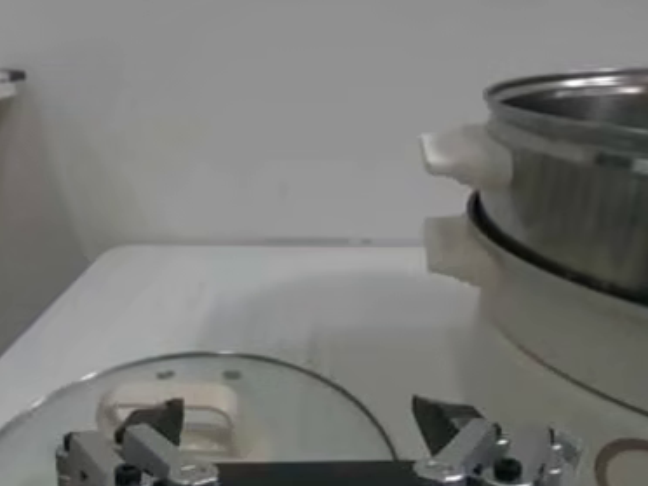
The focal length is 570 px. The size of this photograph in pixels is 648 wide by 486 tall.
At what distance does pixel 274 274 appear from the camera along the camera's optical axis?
0.643 m

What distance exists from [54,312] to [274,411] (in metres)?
0.288

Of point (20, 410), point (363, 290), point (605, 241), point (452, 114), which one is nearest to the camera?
point (605, 241)

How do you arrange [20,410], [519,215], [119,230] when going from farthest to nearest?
[119,230]
[20,410]
[519,215]

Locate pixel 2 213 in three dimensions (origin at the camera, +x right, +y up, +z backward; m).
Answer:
(-0.427, 0.040, -0.723)

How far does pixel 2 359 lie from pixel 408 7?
53.3cm

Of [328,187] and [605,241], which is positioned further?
[328,187]

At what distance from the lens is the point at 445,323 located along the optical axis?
1.783ft

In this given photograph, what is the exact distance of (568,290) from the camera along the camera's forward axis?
0.937ft

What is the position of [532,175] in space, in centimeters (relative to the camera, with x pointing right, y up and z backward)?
(10.4, 3.4, -30.0)

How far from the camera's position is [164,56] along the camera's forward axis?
650mm

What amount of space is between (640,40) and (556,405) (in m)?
0.477

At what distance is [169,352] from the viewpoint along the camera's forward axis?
1.626 feet

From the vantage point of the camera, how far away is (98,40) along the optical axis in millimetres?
645

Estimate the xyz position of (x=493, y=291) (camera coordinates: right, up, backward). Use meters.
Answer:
(0.100, -0.029, -0.350)

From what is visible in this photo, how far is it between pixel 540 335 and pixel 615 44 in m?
0.446

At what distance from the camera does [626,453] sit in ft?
0.945

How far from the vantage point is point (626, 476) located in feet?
0.955

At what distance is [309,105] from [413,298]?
0.252 m

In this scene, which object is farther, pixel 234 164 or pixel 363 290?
pixel 234 164

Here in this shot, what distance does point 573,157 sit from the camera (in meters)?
0.271

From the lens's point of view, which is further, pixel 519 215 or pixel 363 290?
pixel 363 290

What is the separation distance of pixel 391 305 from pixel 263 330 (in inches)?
5.18
